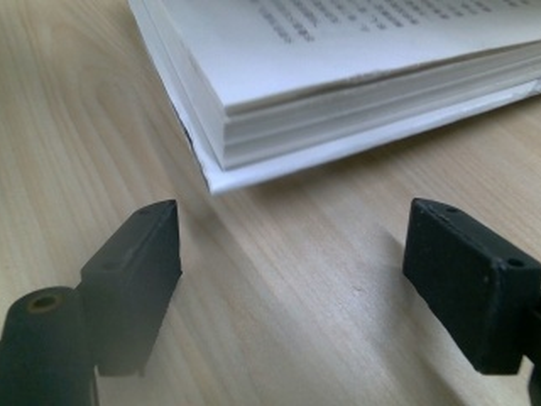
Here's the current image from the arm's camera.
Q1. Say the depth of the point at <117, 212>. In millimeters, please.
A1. Approximately 119 millimeters

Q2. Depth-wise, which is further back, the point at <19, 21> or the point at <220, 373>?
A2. The point at <19, 21>

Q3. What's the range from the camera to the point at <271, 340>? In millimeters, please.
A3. Approximately 99 millimeters

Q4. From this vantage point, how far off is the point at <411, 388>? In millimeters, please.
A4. Approximately 94 millimeters

